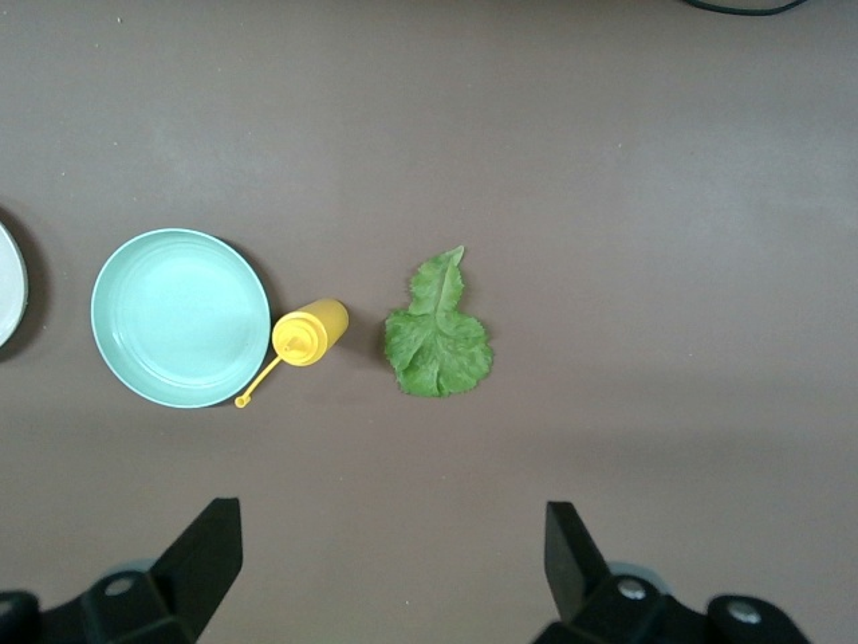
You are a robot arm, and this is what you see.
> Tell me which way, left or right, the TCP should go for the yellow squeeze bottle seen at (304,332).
left
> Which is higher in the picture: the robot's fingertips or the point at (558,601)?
the robot's fingertips
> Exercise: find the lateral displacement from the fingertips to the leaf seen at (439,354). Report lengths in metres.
0.022 m right
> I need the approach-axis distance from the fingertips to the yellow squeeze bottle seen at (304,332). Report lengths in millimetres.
276 mm
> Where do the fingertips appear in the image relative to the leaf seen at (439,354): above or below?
below
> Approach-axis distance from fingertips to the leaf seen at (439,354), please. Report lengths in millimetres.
414 mm
